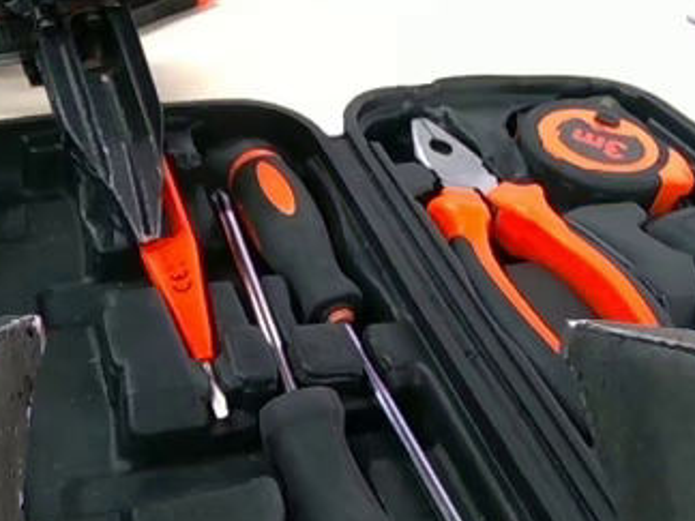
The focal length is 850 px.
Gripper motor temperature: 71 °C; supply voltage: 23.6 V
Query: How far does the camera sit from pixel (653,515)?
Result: The camera sees pixel (653,515) at a depth of 3.3 inches.
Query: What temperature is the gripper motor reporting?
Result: 71 °C
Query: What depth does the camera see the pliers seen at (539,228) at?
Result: The pliers seen at (539,228) appears at a camera distance of 10.9 inches.
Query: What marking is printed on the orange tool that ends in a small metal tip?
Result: It has a CE mark on its orange body.
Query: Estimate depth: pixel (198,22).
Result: In camera coordinates, pixel (198,22) has a depth of 16.7 inches.
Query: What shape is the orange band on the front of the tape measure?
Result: A round ring
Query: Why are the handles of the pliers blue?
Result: The pliers' handles are actually orange and black, not blue.
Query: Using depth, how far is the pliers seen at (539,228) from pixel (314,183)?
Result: The distance from the pliers seen at (539,228) to pixel (314,183) is 3.0 inches.
